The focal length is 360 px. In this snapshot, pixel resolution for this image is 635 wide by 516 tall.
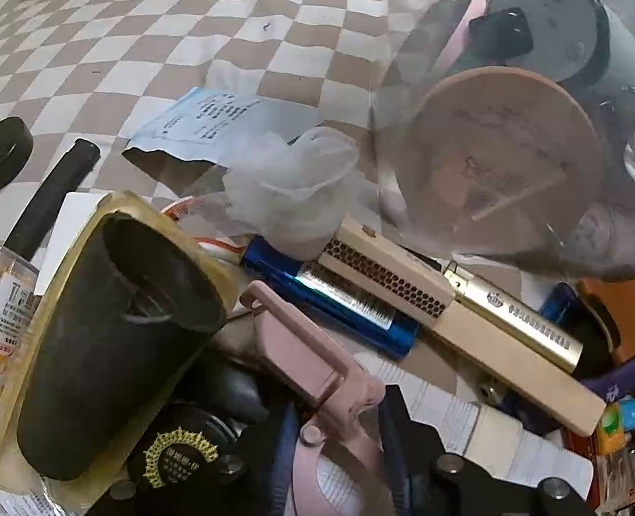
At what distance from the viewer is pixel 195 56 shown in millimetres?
204

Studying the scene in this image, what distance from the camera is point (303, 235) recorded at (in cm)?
12.8

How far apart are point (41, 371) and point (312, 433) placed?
84 mm

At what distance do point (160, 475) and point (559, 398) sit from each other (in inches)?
6.32

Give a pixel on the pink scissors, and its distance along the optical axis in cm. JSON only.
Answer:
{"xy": [316, 373], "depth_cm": 10.6}

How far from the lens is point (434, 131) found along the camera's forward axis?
14.3cm

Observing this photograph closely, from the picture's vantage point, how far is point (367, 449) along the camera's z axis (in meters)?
0.097

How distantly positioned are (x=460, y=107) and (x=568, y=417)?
5.53 inches

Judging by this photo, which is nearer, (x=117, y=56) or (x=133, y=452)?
(x=133, y=452)

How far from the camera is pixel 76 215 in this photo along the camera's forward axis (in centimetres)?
13.1

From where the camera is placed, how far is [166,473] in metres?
0.094

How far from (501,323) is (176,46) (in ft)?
0.868

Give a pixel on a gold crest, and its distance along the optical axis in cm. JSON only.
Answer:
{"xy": [178, 451], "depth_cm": 9.6}

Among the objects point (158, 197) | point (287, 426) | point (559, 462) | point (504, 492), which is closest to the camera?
point (504, 492)

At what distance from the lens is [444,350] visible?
0.139m

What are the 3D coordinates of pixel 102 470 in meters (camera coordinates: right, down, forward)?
(-0.078, 0.071, 0.091)

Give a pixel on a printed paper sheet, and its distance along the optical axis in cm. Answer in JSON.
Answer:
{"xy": [461, 425], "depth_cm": 12.1}

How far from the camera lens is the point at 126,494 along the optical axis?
57mm

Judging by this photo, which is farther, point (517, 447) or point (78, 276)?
point (517, 447)

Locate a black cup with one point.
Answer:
[109, 339]

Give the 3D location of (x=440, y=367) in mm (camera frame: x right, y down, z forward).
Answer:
(51, 45, 136)
